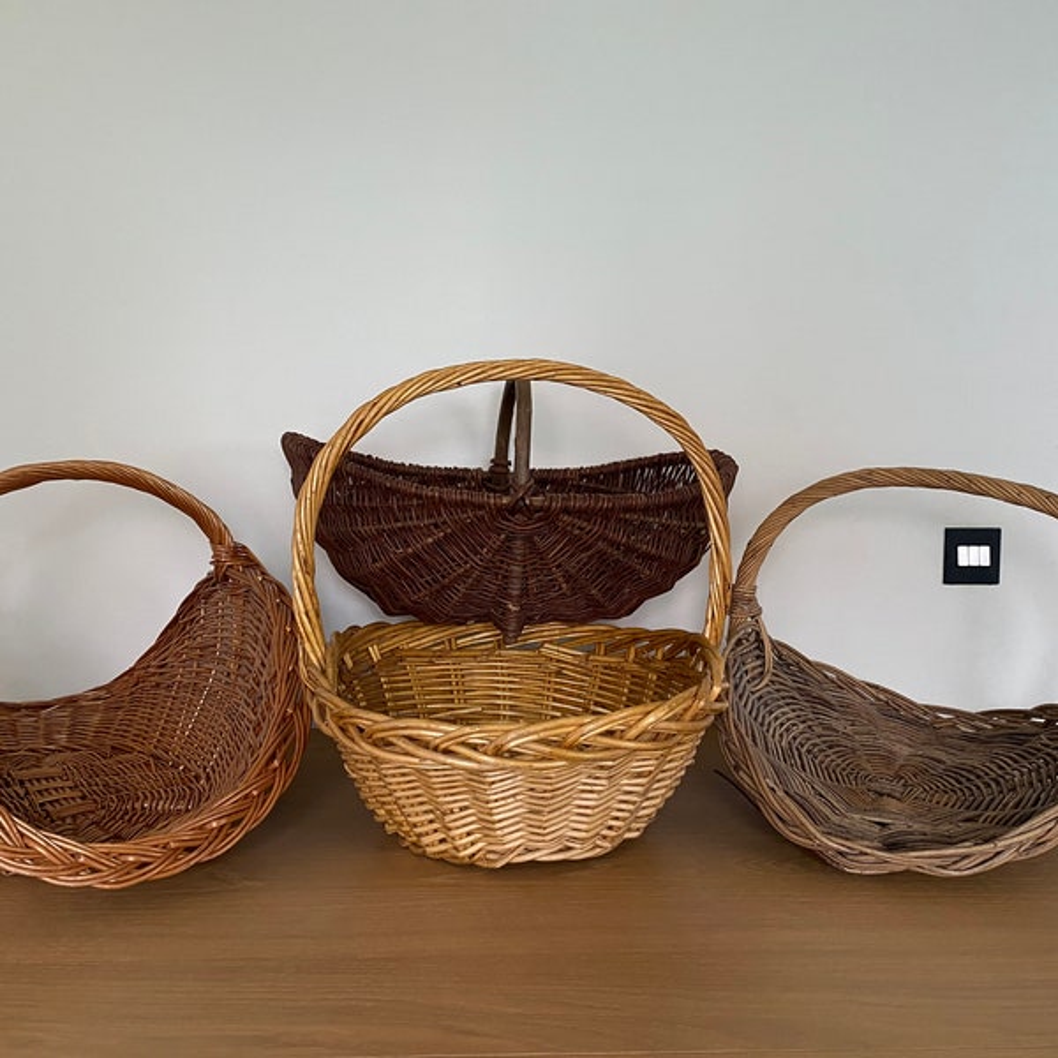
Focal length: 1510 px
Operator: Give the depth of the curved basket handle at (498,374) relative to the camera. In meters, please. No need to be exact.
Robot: 1.54 m.
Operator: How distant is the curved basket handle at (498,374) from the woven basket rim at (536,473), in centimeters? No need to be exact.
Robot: 32 cm.
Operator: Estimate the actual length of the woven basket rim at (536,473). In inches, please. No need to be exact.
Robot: 20 in.
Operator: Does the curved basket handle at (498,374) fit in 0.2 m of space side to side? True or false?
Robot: False.
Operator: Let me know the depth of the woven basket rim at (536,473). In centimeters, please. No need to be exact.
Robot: 185 cm.
